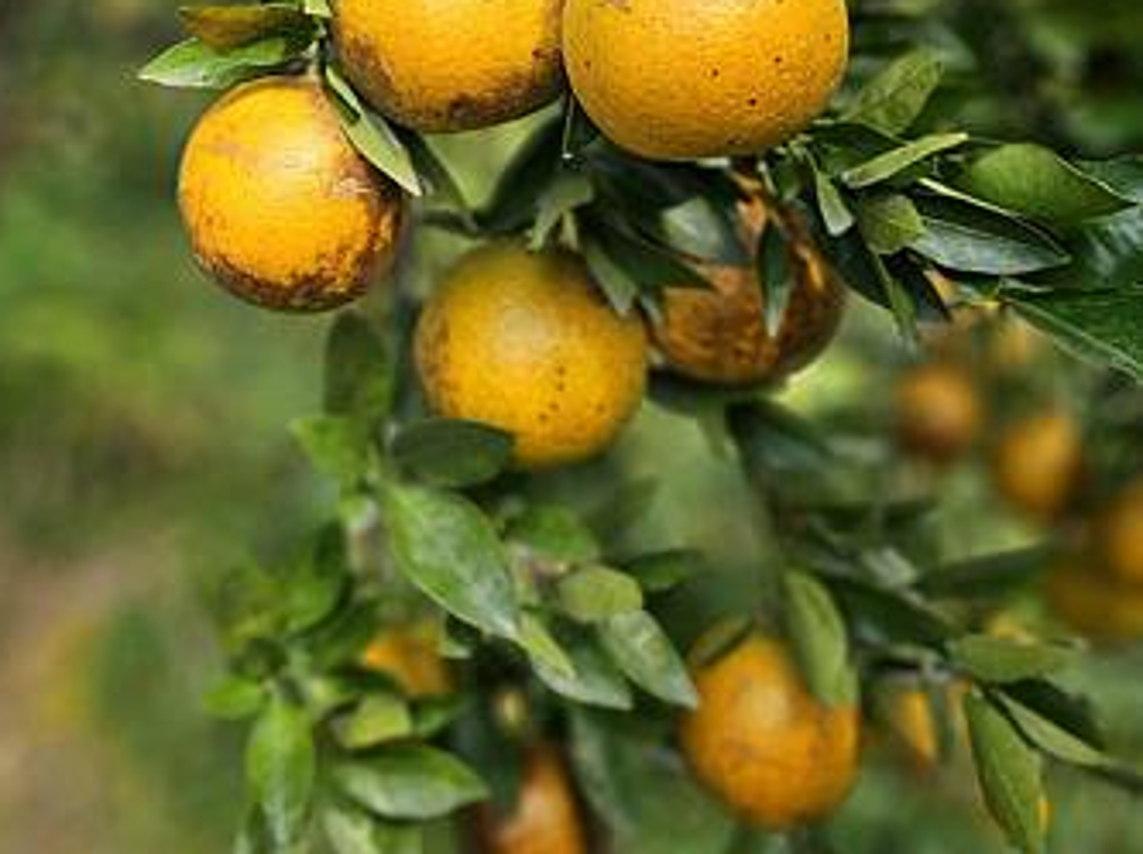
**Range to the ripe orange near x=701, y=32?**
Somewhere near 68.5 cm.

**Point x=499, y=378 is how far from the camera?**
80.4 cm.

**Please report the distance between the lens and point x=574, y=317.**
The depth is 80.6 cm.

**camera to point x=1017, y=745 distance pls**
That's 85.2 cm.

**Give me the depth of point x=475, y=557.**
Estimated at 81.9 cm.

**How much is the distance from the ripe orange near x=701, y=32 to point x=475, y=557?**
About 20.3 cm apart.

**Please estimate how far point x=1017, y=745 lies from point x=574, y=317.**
About 18.8 cm.

